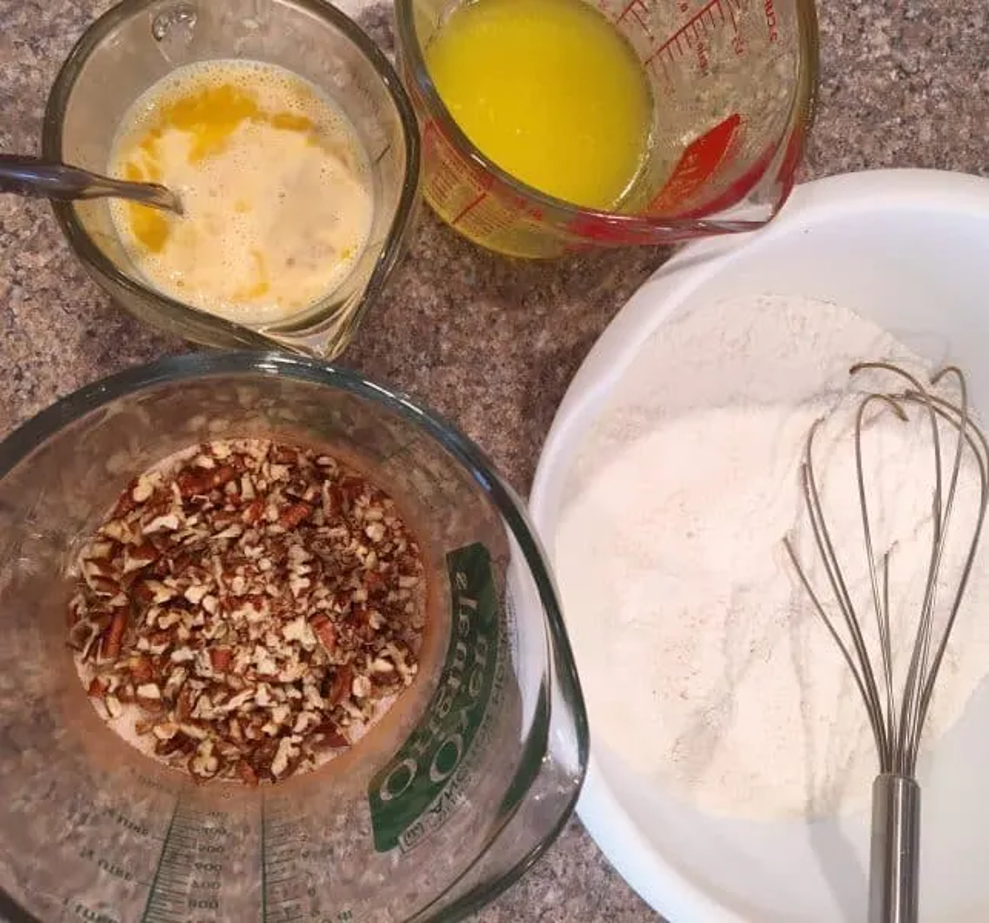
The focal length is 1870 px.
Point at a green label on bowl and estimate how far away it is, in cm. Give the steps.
Position in the image: (445, 716)
Endpoints: (402, 848), (488, 553)
Size in pixels = sqrt((488 - 402)^2 + (848 - 553)^2) = 307 px
True size ≈ 10.6 cm
Distance from the camera = focal length * true size / size in pixels = 1870 * 10.6 / 307 = 64.6 cm
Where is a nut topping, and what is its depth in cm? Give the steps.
Position in the image: (249, 609)
Endpoints: (80, 671), (416, 548)
Size in pixels = sqrt((416 - 80)^2 + (671 - 548)^2) = 358 px
True size ≈ 12.9 cm
Distance from the camera = focal length * true size / size in pixels = 1870 * 12.9 / 358 = 67.4 cm
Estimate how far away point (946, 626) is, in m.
0.761
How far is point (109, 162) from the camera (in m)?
0.665
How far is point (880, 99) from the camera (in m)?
0.745
